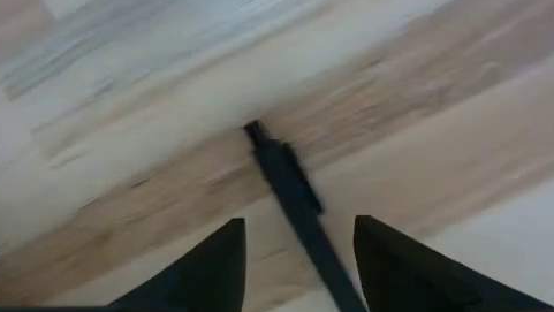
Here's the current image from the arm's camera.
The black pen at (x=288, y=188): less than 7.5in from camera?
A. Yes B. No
A. Yes
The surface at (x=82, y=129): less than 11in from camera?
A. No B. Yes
B. Yes
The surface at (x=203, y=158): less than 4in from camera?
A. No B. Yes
A. No
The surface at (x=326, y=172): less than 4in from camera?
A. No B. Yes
A. No
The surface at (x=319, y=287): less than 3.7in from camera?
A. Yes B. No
B. No
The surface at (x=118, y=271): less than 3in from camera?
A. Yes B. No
B. No
